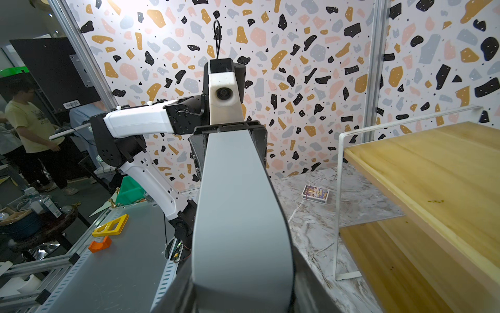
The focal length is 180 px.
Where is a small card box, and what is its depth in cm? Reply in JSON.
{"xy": [315, 192], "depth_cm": 66.2}
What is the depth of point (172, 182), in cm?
87.5
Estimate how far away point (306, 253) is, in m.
0.497
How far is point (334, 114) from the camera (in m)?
0.760
